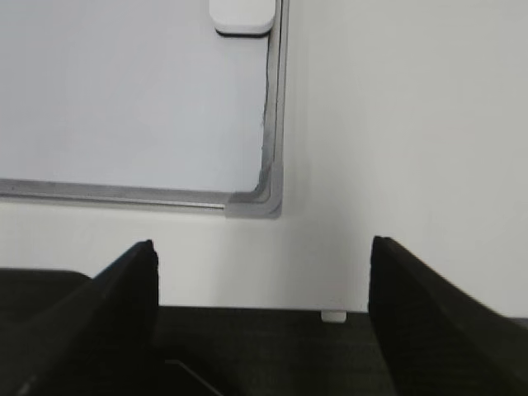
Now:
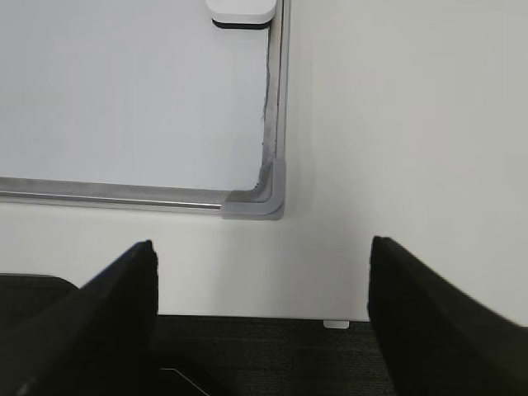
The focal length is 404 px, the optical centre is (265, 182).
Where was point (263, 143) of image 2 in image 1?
[263, 147]
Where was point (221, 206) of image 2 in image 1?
[224, 206]
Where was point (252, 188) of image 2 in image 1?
[253, 190]
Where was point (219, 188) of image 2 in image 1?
[223, 189]
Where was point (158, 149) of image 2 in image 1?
[166, 153]
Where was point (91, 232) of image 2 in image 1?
[104, 230]
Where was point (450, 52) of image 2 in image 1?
[439, 60]
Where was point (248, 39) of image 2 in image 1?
[249, 48]
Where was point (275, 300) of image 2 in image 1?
[274, 293]
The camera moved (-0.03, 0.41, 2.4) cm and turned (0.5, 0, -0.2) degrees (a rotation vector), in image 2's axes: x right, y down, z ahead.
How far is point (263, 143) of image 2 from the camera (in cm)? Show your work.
In image 1: (263, 147)
Lens distortion: small
Without the rotation = (263, 147) rotated by (-0.5, 0, 0.2) degrees = (263, 151)
Shift in y = 151 - 143 = 8 px, too small to triangulate
Depth by eye ≈ 32.2 cm
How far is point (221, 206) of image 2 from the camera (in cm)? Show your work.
In image 1: (224, 206)
Lens distortion: small
Without the rotation = (224, 206) rotated by (-0.5, 0, 0.2) degrees = (224, 209)
Shift in x = 224 - 221 = 3 px, too small to triangulate
Depth by eye ≈ 30.0 cm
